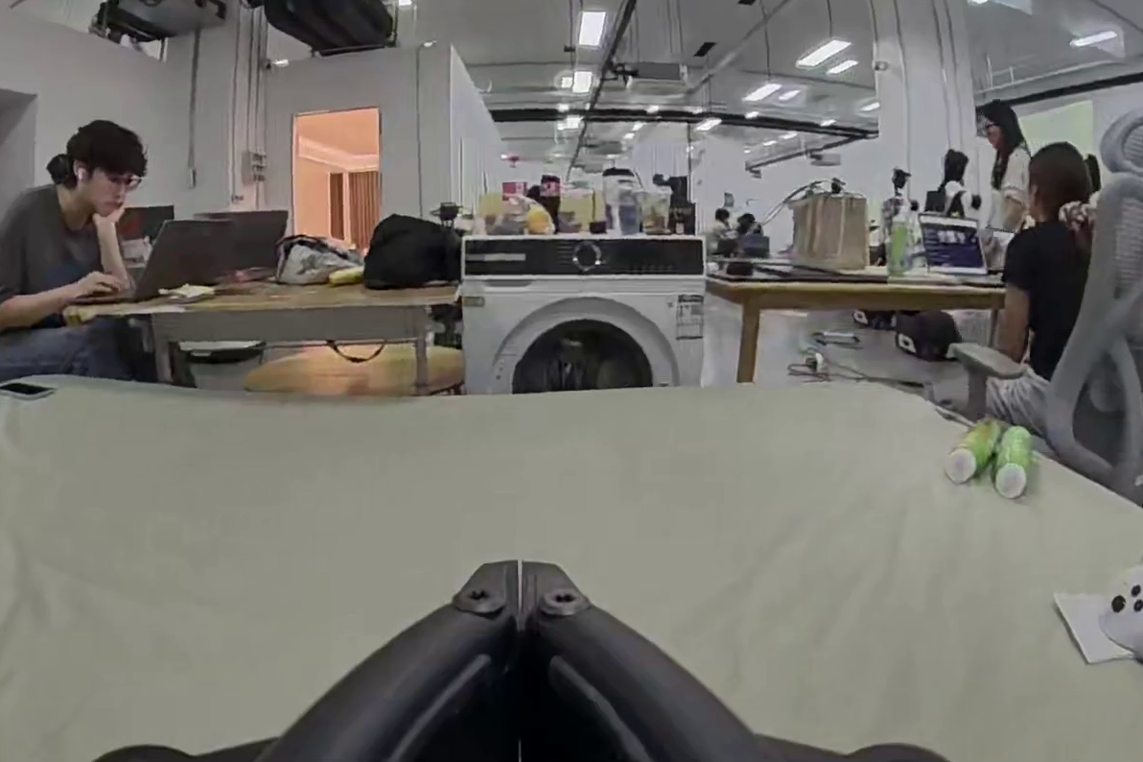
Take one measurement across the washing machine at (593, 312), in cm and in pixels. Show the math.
True span: about 57.7 cm
Endpoints: (462, 314), (703, 312)
Apparent span = sqrt((703 - 462)^2 + (314 - 312)^2) = 241 px
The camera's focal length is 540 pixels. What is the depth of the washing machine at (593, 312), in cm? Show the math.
Depth = focal length * true span / apparent span = 540 * 57.7 / 241 = 129.3 cm
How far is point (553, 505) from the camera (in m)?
0.551
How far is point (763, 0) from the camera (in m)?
6.979
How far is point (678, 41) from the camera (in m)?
7.475
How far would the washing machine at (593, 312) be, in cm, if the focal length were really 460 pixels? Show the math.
Depth = focal length * true span / apparent span = 460 * 57.7 / 241 = 110.1 cm
